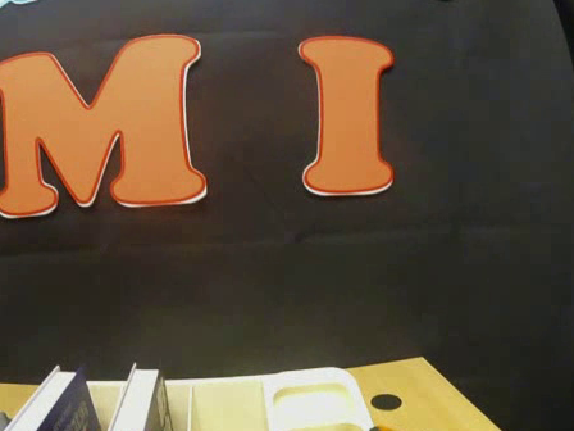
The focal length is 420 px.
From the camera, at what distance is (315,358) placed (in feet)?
2.283

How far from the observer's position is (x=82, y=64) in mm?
517

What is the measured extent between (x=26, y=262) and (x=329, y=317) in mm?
530

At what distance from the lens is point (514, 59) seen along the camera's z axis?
0.630 metres

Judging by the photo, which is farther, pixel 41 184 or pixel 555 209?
pixel 555 209

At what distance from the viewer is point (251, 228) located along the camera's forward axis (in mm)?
622

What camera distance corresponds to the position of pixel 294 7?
55.8 centimetres

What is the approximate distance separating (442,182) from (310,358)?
0.420 m

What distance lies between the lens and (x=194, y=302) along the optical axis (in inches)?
25.02

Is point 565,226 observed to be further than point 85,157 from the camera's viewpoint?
Yes

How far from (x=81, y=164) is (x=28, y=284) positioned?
253 millimetres

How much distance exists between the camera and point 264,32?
1.827ft

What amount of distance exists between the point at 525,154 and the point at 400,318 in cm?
42.6

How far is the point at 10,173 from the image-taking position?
527 millimetres

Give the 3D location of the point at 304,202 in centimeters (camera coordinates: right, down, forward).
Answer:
(2.7, -2.4, 62.6)

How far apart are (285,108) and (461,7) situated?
0.412 meters

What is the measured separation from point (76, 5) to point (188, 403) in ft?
2.172

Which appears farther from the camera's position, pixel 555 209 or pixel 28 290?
pixel 555 209

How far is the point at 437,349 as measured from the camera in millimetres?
735

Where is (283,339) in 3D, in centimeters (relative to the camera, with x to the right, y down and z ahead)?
(-0.3, 24.2, 67.7)

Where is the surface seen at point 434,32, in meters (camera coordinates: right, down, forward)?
(0.255, -0.357, 0.601)
